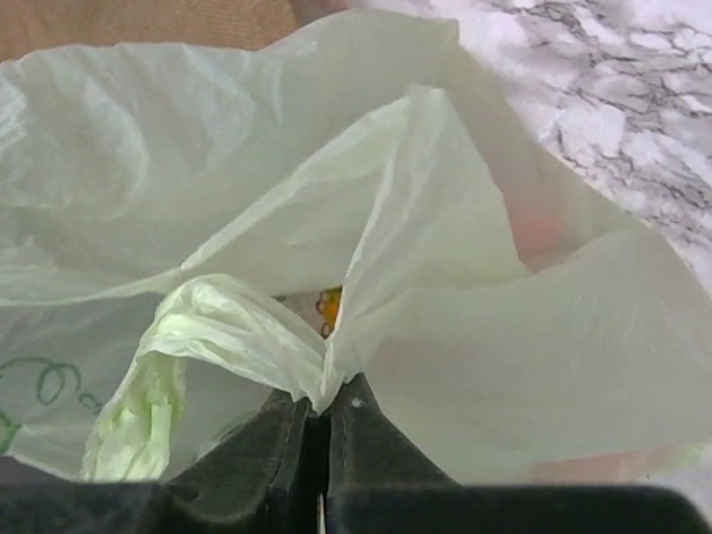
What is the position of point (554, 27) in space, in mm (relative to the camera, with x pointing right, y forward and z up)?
(129, 408, 155)

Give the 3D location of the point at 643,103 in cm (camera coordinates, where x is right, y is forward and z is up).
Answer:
(17.5, 38.0, 9.9)

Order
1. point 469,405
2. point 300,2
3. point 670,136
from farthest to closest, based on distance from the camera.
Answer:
point 300,2 > point 670,136 > point 469,405

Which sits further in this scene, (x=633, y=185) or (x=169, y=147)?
(x=633, y=185)

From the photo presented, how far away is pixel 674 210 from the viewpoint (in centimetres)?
36.7

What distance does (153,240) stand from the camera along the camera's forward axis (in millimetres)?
141

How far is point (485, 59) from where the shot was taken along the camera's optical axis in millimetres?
427

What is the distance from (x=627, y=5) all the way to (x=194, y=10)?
27.1 centimetres

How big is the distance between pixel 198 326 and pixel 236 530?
89 millimetres

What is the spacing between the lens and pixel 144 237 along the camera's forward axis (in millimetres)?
140

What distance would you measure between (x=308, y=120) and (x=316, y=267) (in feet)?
0.121

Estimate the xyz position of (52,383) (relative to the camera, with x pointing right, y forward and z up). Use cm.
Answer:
(-7.7, 15.5, -2.9)

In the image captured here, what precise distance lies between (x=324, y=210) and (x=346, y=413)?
0.060 meters

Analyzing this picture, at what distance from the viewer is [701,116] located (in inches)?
14.33

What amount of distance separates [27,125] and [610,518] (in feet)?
0.435

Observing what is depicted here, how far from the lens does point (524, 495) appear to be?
33 mm

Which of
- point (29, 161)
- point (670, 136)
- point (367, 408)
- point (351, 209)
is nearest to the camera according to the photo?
point (367, 408)

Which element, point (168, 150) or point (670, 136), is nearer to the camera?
point (168, 150)

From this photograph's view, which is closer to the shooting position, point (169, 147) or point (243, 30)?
point (169, 147)

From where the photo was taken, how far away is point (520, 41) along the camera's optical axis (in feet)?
1.371

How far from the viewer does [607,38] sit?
1.286 feet

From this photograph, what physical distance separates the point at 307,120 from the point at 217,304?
0.178 ft

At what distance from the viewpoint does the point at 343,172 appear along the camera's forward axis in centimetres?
14.8
